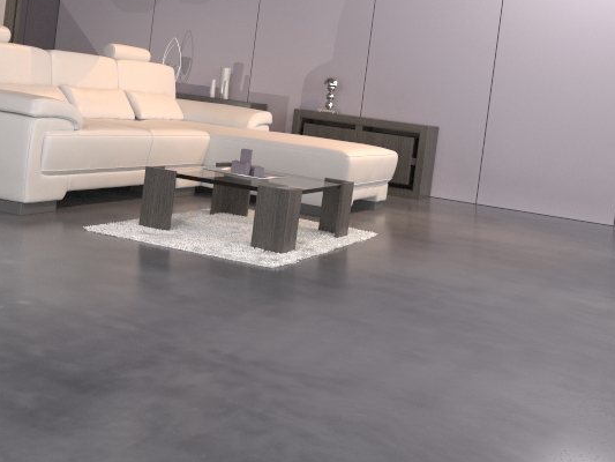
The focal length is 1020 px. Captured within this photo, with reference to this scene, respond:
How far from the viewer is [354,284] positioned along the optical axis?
156 inches

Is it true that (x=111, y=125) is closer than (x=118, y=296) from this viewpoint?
No

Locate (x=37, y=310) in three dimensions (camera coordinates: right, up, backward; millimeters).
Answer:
(-761, -224, -2872)

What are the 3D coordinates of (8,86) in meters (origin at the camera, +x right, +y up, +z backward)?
(-1.52, 0.73, -5.05)

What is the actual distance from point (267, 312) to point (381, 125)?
4698 mm

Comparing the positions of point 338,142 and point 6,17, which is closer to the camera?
point 338,142

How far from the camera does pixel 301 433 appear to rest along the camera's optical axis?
2188 millimetres

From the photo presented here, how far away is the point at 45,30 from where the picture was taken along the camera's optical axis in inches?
355

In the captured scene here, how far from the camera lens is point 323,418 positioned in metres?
2.31

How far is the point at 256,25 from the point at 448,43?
64.3 inches

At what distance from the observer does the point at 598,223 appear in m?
7.76

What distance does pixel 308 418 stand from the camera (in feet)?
7.52

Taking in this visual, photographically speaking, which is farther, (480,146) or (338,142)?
(480,146)

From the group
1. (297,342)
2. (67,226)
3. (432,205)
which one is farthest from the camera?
(432,205)

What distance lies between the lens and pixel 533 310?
155 inches

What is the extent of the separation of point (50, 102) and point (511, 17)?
174 inches

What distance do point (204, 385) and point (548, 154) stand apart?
5.84 metres

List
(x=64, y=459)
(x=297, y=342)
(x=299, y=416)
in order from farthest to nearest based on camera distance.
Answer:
(x=297, y=342)
(x=299, y=416)
(x=64, y=459)

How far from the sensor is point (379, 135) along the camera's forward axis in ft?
25.6

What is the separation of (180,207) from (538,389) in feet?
9.92

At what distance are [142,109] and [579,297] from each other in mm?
3042

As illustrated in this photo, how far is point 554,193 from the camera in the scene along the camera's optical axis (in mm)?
7822

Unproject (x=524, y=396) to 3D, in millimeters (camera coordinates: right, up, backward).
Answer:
(549, -416, -2728)
